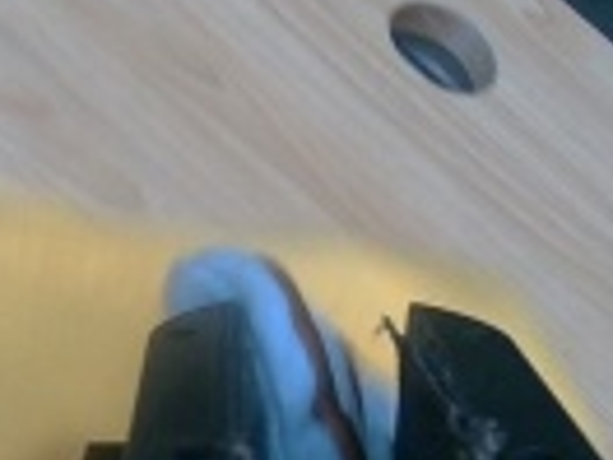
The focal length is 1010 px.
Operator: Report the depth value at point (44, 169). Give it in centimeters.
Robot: 31.4
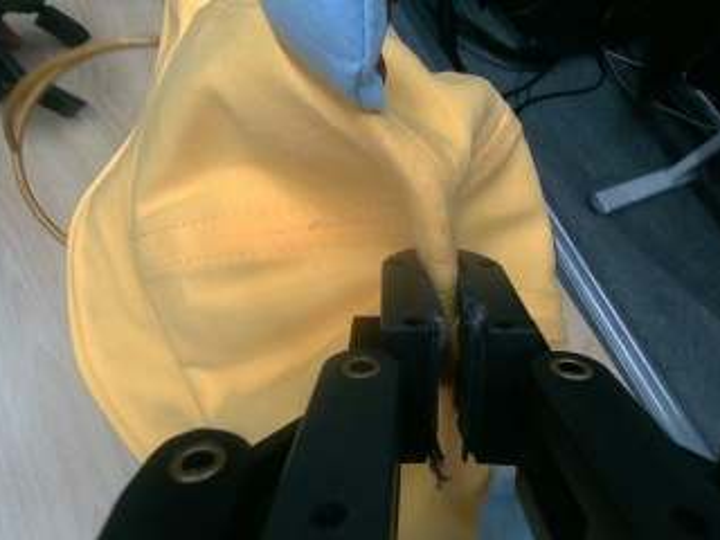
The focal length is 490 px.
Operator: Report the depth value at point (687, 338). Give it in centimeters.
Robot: 137.2
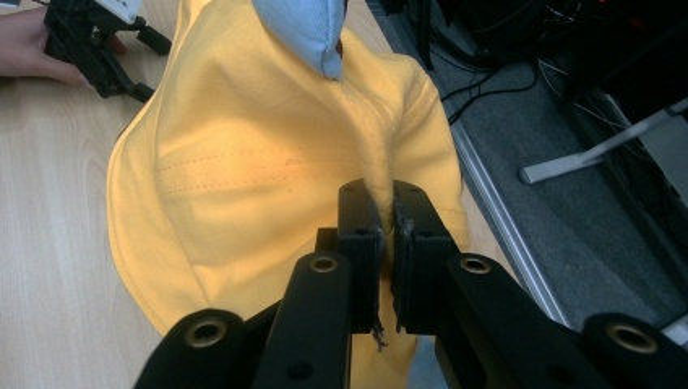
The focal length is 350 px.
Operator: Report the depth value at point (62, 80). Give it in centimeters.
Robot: 40.1
